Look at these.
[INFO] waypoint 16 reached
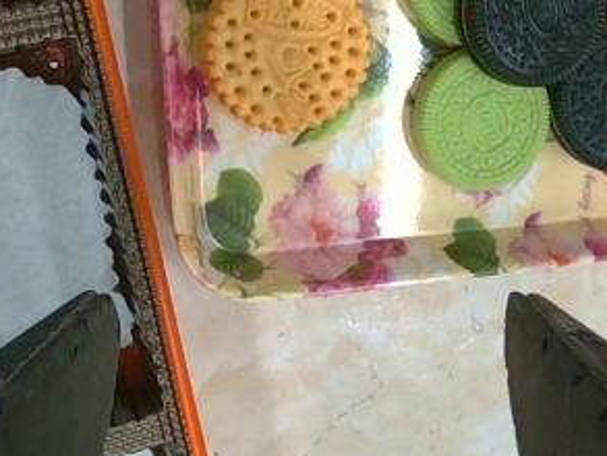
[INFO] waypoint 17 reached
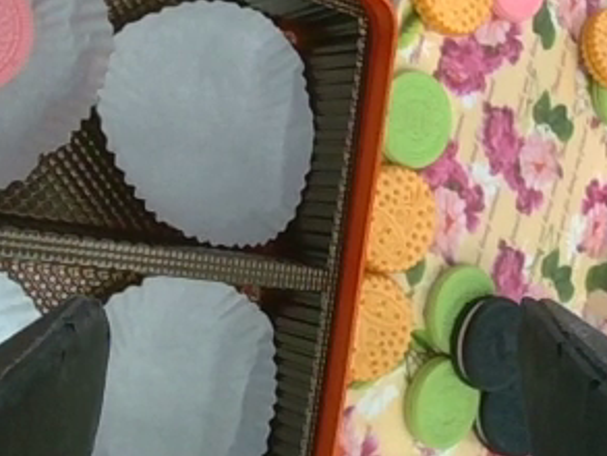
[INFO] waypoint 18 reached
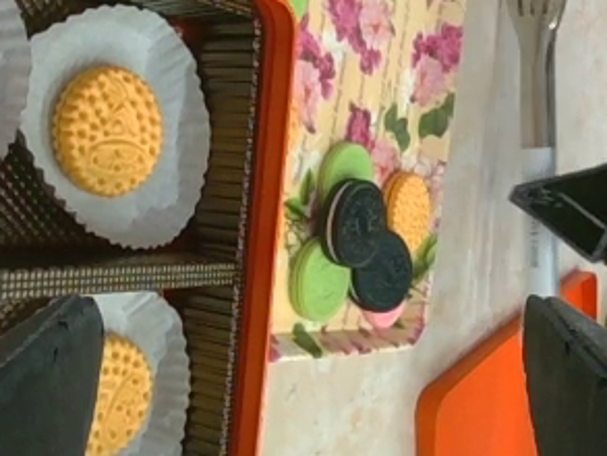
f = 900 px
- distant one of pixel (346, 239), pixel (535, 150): Pixel (535, 150)
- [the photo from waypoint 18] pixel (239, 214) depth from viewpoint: 0.356 meters
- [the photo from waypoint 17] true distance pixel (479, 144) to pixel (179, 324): 0.184 meters
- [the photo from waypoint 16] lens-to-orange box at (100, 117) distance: 0.206 meters
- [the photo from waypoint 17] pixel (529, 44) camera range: 0.462 meters
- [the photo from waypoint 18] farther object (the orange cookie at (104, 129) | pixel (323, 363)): Pixel (323, 363)
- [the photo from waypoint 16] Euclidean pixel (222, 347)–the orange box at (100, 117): 0.099 meters
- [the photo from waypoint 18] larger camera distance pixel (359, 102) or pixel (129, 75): Pixel (359, 102)
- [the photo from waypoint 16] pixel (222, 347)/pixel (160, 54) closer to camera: Pixel (160, 54)
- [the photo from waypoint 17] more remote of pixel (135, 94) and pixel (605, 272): Pixel (605, 272)
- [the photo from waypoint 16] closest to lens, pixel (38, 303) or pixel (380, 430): Pixel (38, 303)
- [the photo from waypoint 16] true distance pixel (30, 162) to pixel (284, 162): 0.073 meters
